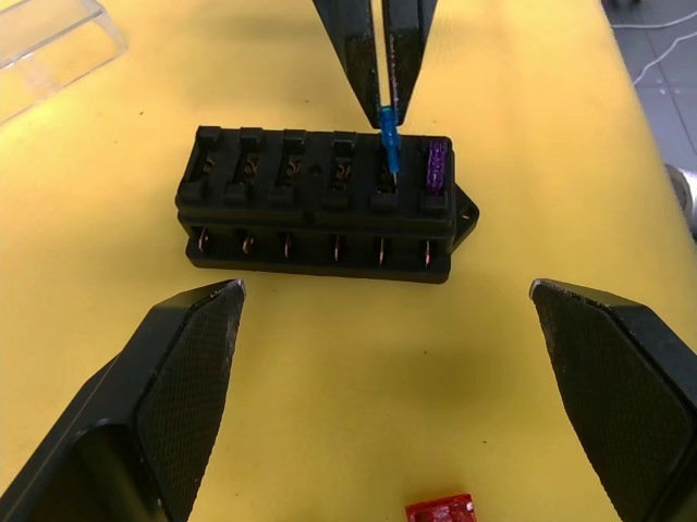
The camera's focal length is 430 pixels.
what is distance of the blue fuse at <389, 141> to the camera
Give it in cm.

13.1 cm.

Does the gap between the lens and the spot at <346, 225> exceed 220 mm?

No

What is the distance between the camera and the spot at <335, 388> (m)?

About 0.133 m from the camera.

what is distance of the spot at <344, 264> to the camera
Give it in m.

It's about 0.145 m away.

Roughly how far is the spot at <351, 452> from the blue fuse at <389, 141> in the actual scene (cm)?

Around 9.4 cm, point to point.

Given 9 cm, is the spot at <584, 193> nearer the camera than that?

No

